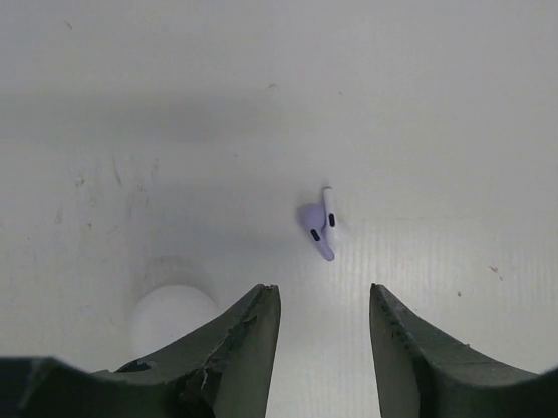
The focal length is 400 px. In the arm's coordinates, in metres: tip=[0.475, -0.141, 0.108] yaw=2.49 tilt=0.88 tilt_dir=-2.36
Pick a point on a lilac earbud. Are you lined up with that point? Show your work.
Lilac earbud: pixel (313, 213)
Where the gripper would land if it went straight down: (300, 273)
Offset right in the picture ≈ 0.007 m
Offset up in the picture ≈ 0.035 m
Picture right, in the arm's axes = (cos(yaw), sin(yaw)) = (cos(2.49), sin(2.49)) = (-0.795, 0.606)
Picture up, in the arm's axes = (-sin(yaw), cos(yaw)) = (-0.606, -0.795)
Move = offset right × picture right + offset up × picture up = 0.007 × (-0.795, 0.606) + 0.035 × (-0.606, -0.795) = (-0.027, -0.024) m
Target = tip + move = (0.475, -0.141) + (-0.027, -0.024) = (0.448, -0.165) m
Distance to move = √((-0.027)² + (-0.024)²) = 0.036 m
Lined up (within 0.02 m)? 0.036 ≥ 0.02, so no
